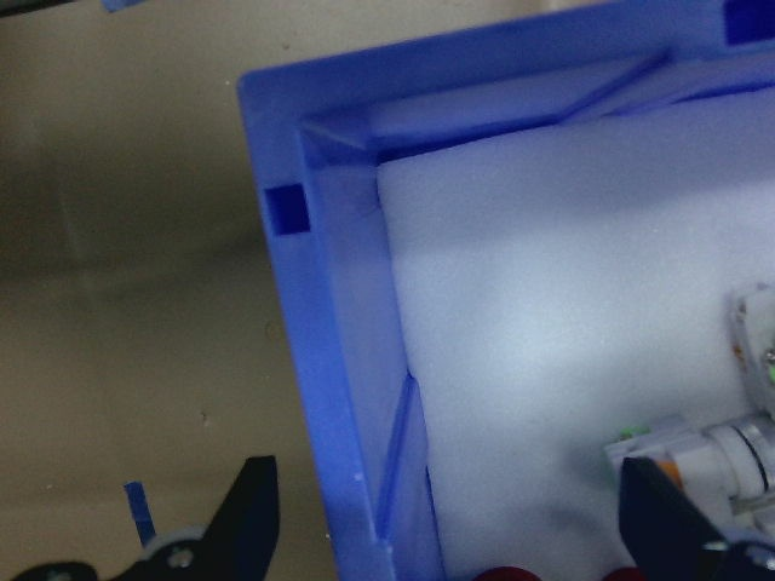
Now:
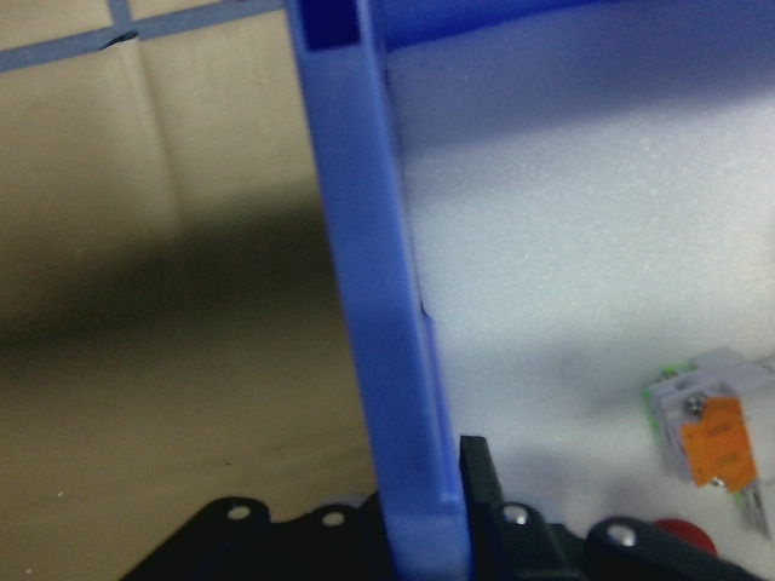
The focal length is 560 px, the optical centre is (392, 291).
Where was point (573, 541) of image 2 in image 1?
on the gripper
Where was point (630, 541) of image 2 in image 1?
on the gripper
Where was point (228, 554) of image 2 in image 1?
on the gripper
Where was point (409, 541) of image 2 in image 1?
out of view
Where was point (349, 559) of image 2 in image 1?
on the gripper
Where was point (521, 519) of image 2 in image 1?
moved
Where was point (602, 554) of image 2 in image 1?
on the gripper
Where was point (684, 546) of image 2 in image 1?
on the gripper
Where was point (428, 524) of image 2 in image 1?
out of view
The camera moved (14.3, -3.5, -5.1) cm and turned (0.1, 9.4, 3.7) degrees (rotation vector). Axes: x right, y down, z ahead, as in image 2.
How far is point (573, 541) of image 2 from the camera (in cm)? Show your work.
In image 1: it moves with the camera, so can't triangulate
Depth ≈ 10.8 cm
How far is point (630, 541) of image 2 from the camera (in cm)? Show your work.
In image 1: it moves with the camera, so can't triangulate
Depth ≈ 10.2 cm
